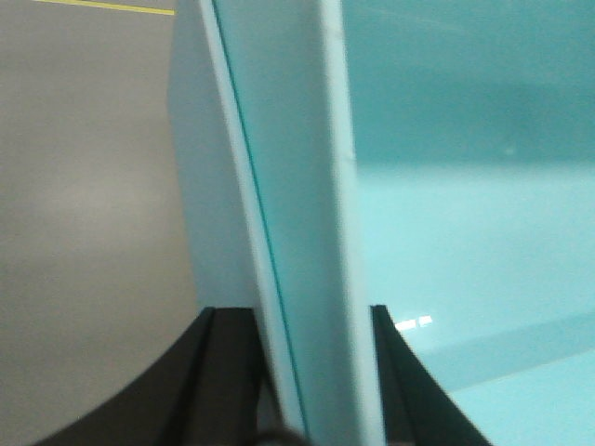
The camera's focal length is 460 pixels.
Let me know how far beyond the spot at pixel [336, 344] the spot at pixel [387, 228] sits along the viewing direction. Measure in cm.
14.2
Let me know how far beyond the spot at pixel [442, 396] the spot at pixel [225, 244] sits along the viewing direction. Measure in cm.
7.0
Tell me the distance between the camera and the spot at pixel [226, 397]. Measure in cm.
7.6
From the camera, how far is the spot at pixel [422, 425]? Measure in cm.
6.5
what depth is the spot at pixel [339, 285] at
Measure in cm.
7.7
